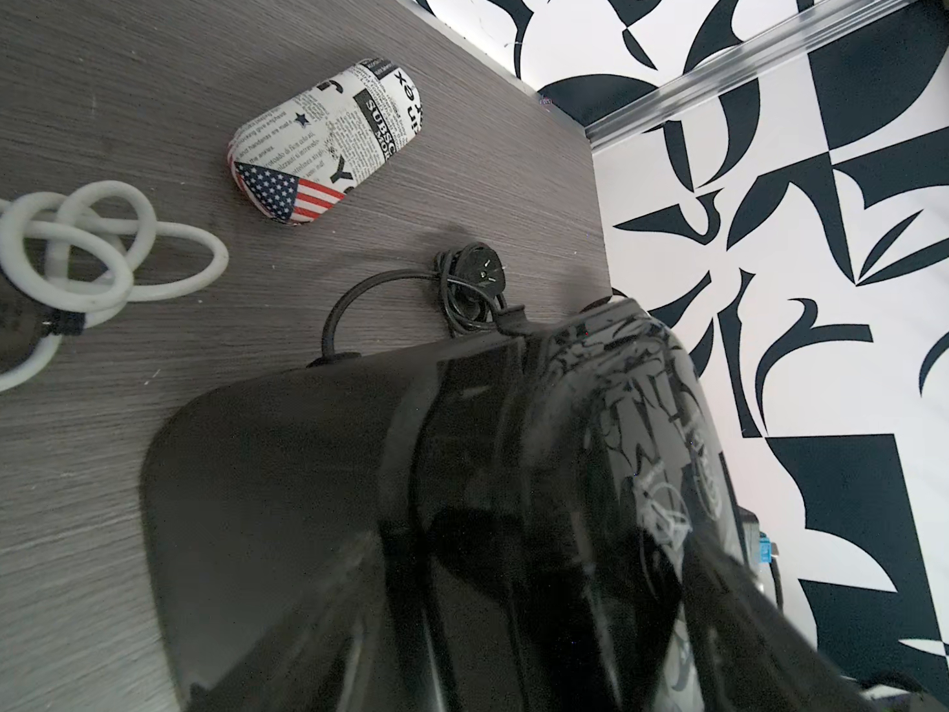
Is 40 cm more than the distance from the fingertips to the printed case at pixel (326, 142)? Yes
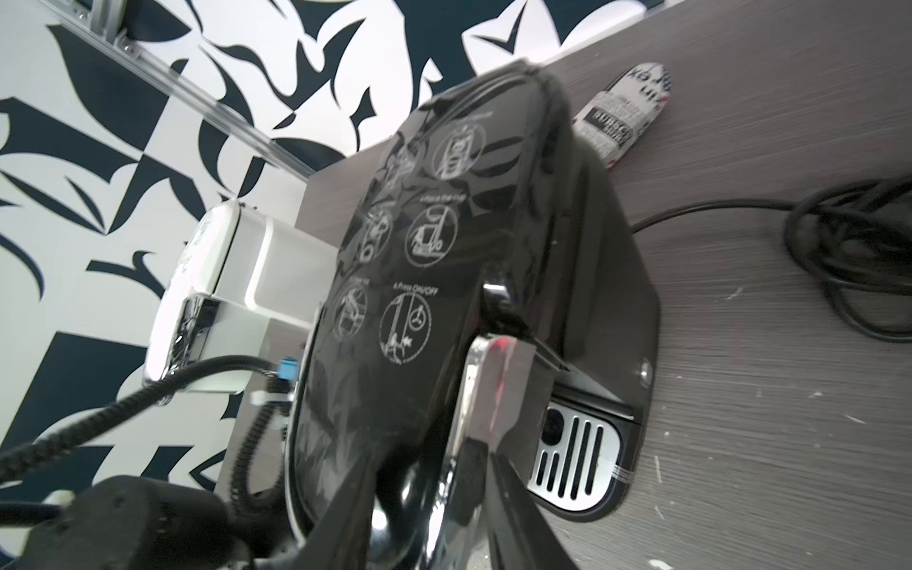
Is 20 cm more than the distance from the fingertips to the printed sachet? No
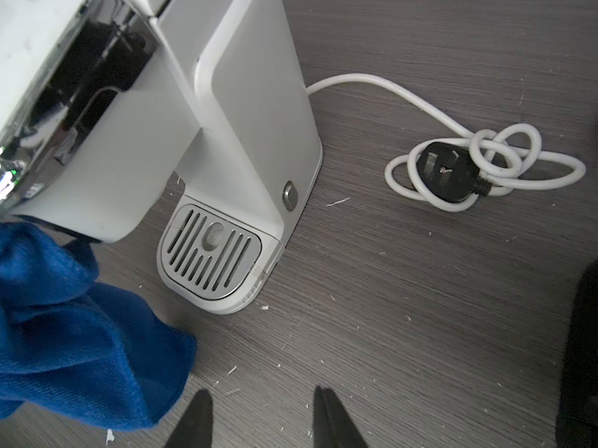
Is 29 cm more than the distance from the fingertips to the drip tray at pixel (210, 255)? Yes
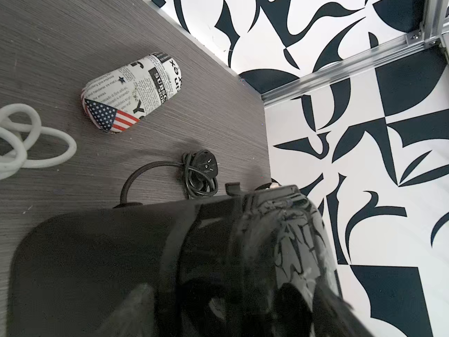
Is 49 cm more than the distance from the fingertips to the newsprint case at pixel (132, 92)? Yes
